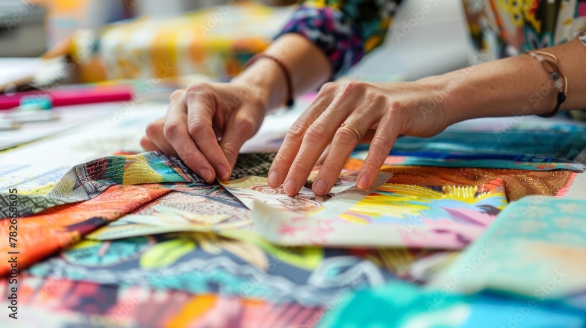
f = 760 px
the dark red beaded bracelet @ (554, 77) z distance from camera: 0.69 m
